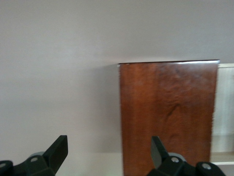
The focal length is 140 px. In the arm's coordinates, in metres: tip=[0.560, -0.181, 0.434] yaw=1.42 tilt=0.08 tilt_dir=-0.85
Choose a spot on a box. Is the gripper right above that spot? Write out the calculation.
Box: at (168, 117)
Spot straight below the gripper: (121, 88)
Error right in the image ≈ 0.136 m
Error up in the image ≈ -0.052 m
Image right, in the arm's axes = (cos(yaw), sin(yaw)) = (cos(1.42), sin(1.42)) = (0.150, 0.989)
Image up, in the arm's axes = (-sin(yaw), cos(yaw)) = (-0.989, 0.150)
Move = error right × image right + error up × image up = 0.136 × (0.150, 0.989) + (-0.052) × (-0.989, 0.150) = (0.072, 0.127) m
Goal = tip + move = (0.560, -0.181) + (0.072, 0.127) = (0.632, -0.054) m
Distance to move = √(0.072² + 0.127²) = 0.146 m
Lined up (within 0.02 m)? 0.146 ≥ 0.02, so no
